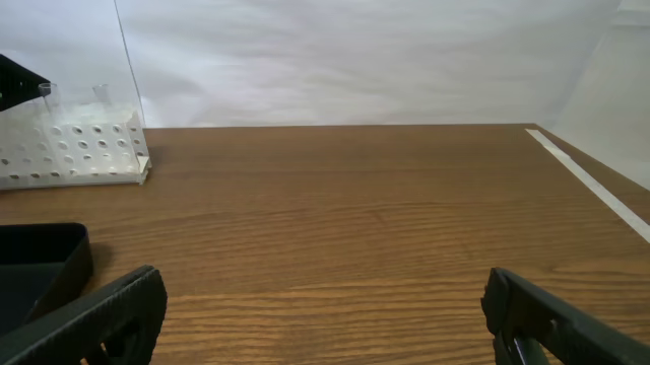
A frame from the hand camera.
Could you estimate how far the surface at (500, 154) is from the camera? Answer: 56.8 centimetres
Along the viewing direction, how far away is the rack @ (70, 152)? Answer: 40.3 centimetres
is the surface at (596, 53) further away than 100 centimetres from cam Answer: no
Compute the depth of the surface at (174, 290) in camera coordinates. Answer: 30.2 centimetres
What is the depth value of the surface at (193, 267)? Answer: 32.7 centimetres
How distant is the surface at (410, 213) from the rack @ (70, 152)? Answer: 42.6 centimetres
Between the surface at (553, 78) and the surface at (500, 154), what's the distance? Answer: 22.6 centimetres
